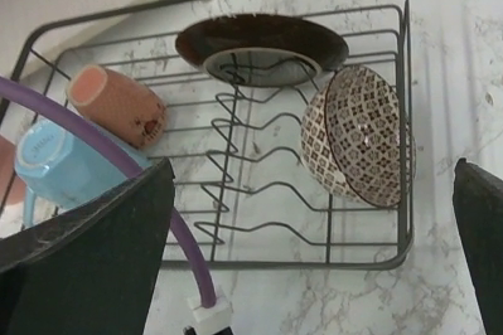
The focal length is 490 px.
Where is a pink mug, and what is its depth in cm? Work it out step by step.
Location: (106, 96)
Opposite edges: (74, 77), (161, 130)
Apparent size = √((161 - 74)² + (130 - 77)²) = 102 px
True size ≈ 10.0 cm
Depth = focal length · true size / apparent size = 490 · 10.0 / 102 = 48.0 cm
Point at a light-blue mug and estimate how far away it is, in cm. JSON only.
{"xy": [63, 171], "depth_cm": 40.4}
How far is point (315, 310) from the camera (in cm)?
41.8
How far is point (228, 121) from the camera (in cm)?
53.7
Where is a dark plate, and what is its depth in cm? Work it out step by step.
Location: (248, 49)
Opposite edges: (177, 50), (348, 50)
Apparent size = 348 - 177 = 171 px
True size ≈ 15.4 cm
Depth = focal length · true size / apparent size = 490 · 15.4 / 171 = 44.1 cm
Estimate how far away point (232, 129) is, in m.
0.512
